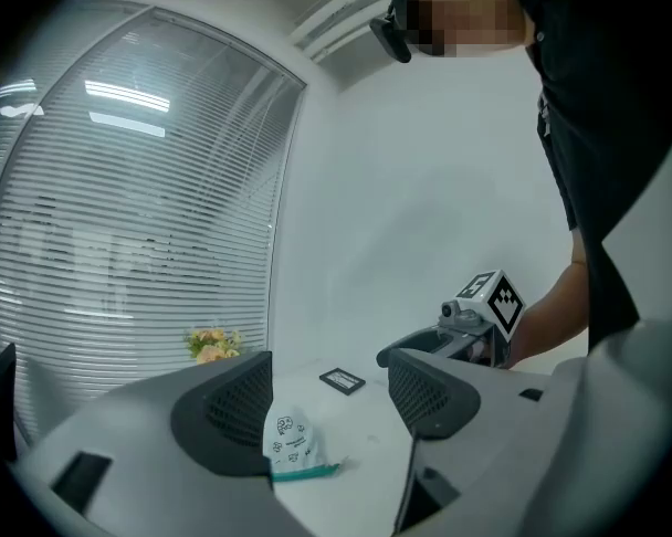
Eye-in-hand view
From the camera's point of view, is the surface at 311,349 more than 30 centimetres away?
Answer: yes
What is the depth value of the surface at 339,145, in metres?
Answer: about 0.919 metres
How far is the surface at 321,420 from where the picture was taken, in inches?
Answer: about 16.0 inches
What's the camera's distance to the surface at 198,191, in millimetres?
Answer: about 457 millimetres
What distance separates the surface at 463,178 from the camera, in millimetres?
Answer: about 505 millimetres
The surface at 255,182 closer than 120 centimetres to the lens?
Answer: yes
